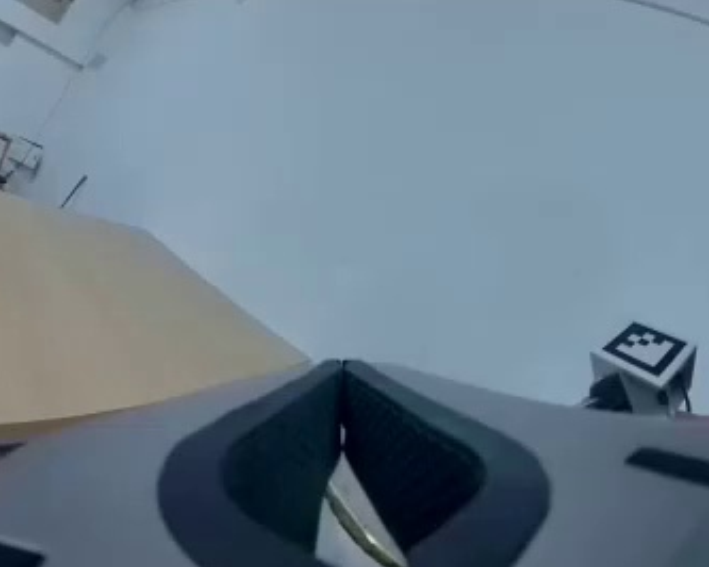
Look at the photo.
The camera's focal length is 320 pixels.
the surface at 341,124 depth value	95.9 centimeters
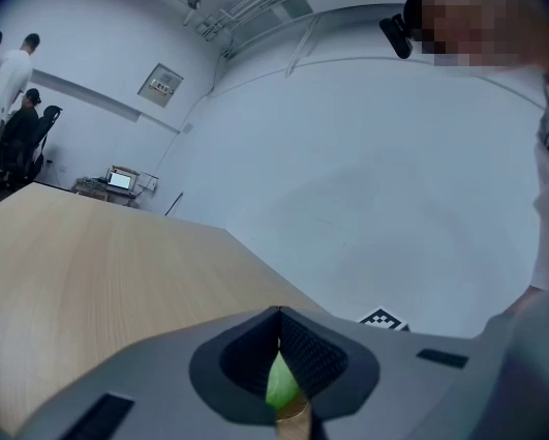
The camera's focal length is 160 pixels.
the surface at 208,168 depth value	132.1 centimeters
